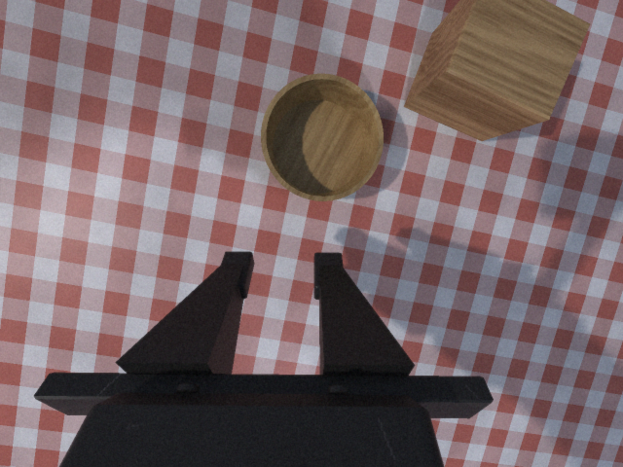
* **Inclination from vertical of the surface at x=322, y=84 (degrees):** 5 degrees
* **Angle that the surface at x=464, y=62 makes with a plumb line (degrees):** 90 degrees
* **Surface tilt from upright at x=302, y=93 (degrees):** 7 degrees
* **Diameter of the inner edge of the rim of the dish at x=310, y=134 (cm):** 5.8 centimeters
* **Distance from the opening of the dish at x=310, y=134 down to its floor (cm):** 2.1 centimeters
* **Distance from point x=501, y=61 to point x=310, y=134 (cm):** 9.5 centimeters
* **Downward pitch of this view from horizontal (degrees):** 82 degrees
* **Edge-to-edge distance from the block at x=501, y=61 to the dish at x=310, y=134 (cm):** 2.6 centimeters
